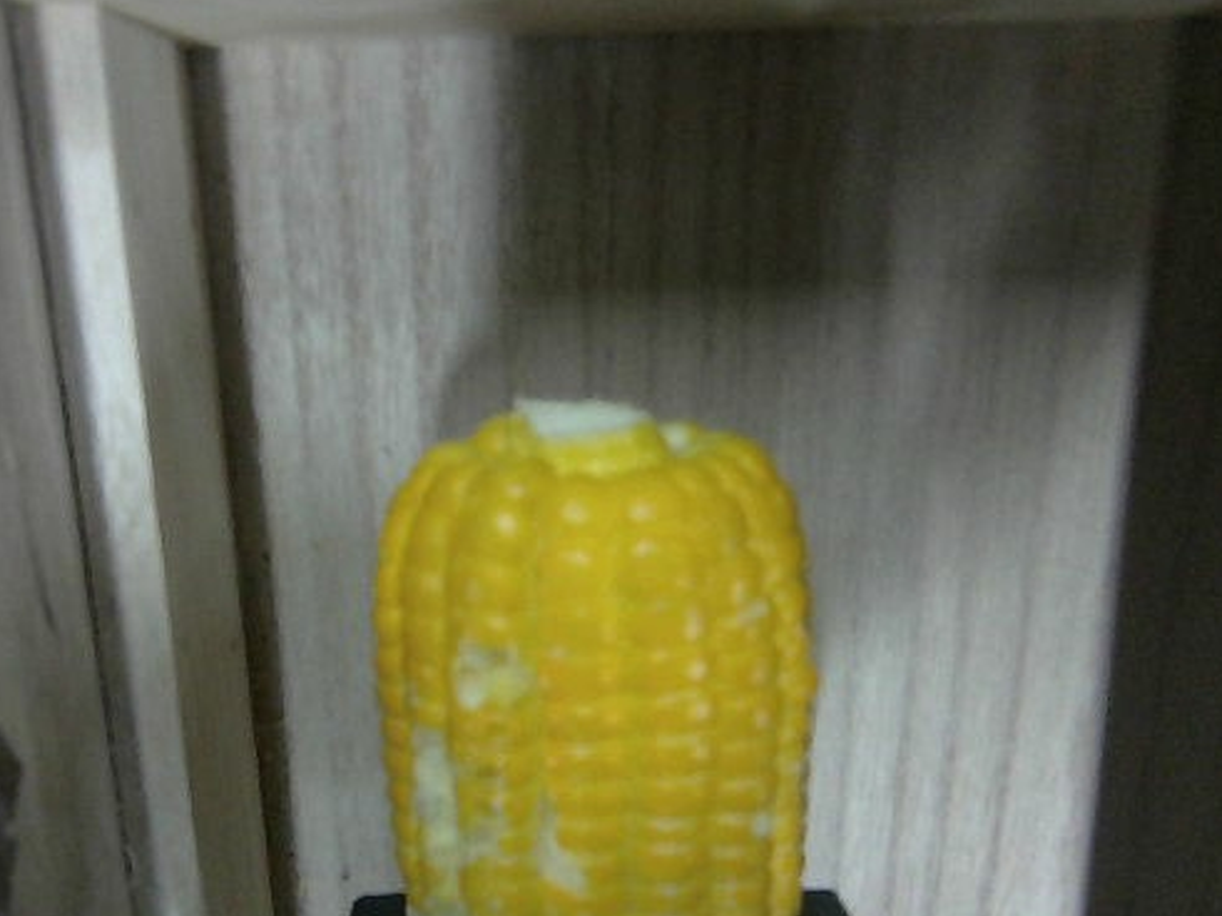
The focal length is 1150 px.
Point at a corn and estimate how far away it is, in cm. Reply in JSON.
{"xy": [593, 663], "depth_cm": 11.9}
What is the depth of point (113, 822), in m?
0.139
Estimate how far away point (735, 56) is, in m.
0.158
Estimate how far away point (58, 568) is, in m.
0.125
